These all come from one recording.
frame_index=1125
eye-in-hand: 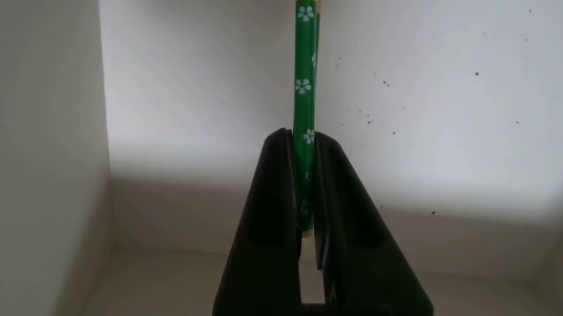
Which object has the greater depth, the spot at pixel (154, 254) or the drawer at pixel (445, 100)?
The more distant is the spot at pixel (154, 254).
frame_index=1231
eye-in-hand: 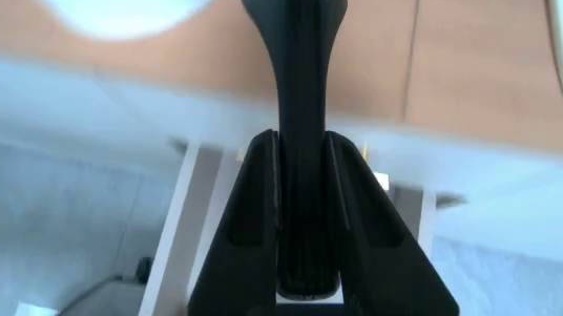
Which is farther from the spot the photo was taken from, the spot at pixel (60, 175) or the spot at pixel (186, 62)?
The spot at pixel (60, 175) is deeper.
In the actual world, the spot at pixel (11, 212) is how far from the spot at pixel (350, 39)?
About 115.6 centimetres.
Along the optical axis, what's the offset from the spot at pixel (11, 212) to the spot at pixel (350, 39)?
About -77.2 centimetres.
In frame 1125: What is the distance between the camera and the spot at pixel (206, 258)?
The spot at pixel (206, 258) sits about 24.9 centimetres away.
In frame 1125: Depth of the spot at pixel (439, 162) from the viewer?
Approximately 22.0 centimetres.
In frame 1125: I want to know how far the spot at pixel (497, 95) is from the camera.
Depth: 19.7 centimetres.
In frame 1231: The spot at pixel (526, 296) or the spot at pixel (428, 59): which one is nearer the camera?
That's the spot at pixel (428, 59).
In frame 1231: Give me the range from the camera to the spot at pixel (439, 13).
Approximately 21.0 centimetres.
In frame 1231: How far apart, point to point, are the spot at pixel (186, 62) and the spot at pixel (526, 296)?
Around 98.6 centimetres.
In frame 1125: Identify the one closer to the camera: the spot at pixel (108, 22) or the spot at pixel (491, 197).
That's the spot at pixel (108, 22).
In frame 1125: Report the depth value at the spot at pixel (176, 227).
The depth is 24.1 centimetres.
